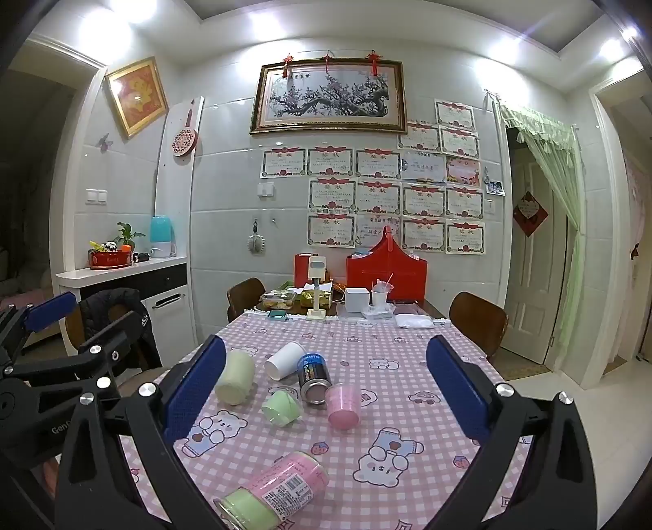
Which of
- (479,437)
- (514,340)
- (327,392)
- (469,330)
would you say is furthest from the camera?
(514,340)

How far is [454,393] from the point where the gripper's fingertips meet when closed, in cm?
7.1

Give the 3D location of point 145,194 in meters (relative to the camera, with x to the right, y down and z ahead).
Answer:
(-1.274, -0.506, 1.396)

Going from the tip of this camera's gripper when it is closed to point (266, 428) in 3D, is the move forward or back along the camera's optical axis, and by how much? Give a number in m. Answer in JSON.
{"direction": "forward", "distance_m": 0.237}

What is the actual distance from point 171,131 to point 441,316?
208.8 cm

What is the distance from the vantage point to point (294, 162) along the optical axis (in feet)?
4.63

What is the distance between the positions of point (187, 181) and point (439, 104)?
175.6 cm

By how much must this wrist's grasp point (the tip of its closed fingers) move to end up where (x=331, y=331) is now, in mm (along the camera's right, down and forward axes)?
(17, 187, 708)

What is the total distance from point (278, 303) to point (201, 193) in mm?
992

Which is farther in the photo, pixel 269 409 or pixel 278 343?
pixel 278 343

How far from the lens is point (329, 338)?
2.560 ft

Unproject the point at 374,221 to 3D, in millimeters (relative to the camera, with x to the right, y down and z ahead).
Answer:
(276, -252, 1405)

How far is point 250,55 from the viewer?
132.7 cm

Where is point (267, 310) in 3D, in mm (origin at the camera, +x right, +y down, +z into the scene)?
(-247, 186, 1032)

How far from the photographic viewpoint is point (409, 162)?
133.5cm

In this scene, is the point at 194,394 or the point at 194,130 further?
the point at 194,130

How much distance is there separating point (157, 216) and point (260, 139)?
93.5cm

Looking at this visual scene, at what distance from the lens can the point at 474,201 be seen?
4.307ft

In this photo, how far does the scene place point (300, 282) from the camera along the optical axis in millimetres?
1338

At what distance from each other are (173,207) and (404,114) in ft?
5.41

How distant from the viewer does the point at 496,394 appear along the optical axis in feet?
0.20

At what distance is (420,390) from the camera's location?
0.48 metres

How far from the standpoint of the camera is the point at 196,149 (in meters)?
1.46

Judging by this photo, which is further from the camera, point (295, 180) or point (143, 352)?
point (295, 180)

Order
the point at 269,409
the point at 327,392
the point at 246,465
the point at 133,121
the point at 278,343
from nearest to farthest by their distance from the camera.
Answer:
the point at 246,465 → the point at 269,409 → the point at 327,392 → the point at 278,343 → the point at 133,121

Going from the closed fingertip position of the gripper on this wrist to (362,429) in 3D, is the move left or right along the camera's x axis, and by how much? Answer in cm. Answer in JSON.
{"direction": "right", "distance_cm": 6.4}

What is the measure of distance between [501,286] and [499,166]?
78.9 cm
